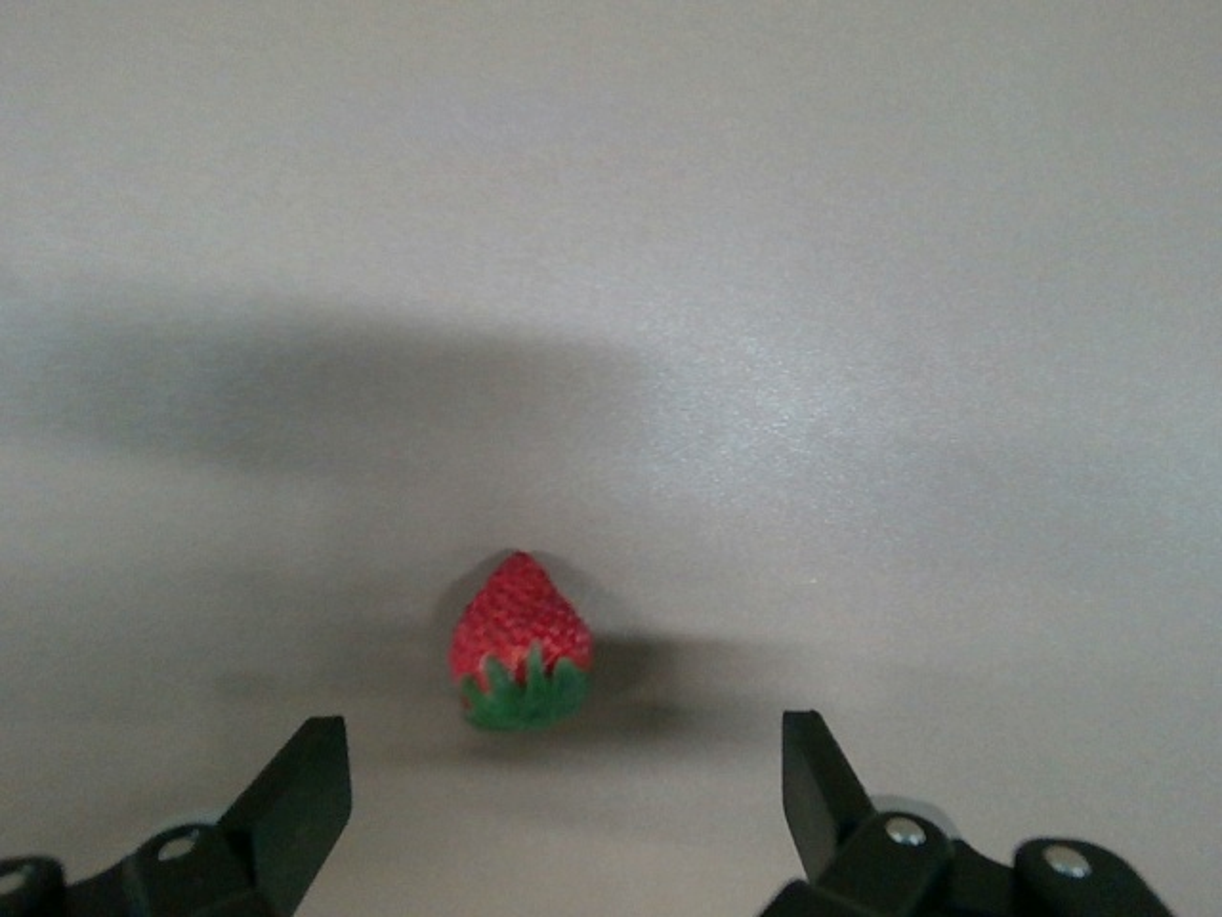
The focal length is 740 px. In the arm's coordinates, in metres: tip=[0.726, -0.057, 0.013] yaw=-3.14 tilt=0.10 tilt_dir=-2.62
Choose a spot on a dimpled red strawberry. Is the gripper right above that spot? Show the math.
Dimpled red strawberry: at (524, 648)
Where the gripper would land: (567, 730)
Error right in the picture ≈ -0.009 m
Error up in the picture ≈ 0.020 m
Picture right, in the arm's axes = (cos(yaw), sin(yaw)) = (cos(-3.14), sin(-3.14)) = (-1.000, -0.002)
Picture up, in the arm's axes = (-sin(yaw), cos(yaw)) = (0.002, -1.000)
Move = error right × picture right + error up × picture up = -0.009 × (-1.000, -0.002) + 0.020 × (0.002, -1.000) = (0.009, -0.020) m
New position = tip + move = (0.726, -0.057) + (0.009, -0.020) = (0.735, -0.077) m
Length of the move = √(0.009² + (-0.020)²) = 0.022 m
Lined up (within 0.02 m)? 0.022 ≥ 0.02, so no
